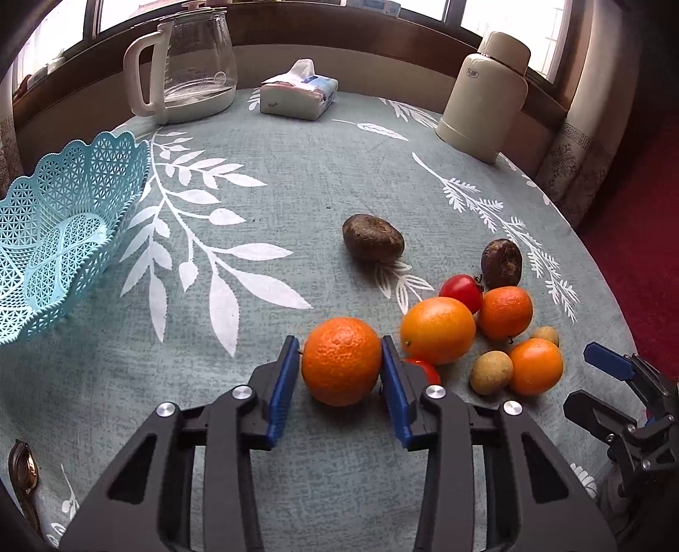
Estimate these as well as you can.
At what distance from the camera does point x=199, y=90 appear?
282 mm
quick check: point x=182, y=211 or point x=445, y=356 closer to cam?
point x=445, y=356
Point x=416, y=261 and point x=442, y=328: which of them is farther from the lens?
point x=416, y=261
Tell me the distance from the viewpoint to point x=318, y=311.
148 mm
What's the depth of point x=223, y=322 in this frame?
132 mm
What distance is there between point x=442, y=328 and point x=199, y=90?
441 mm
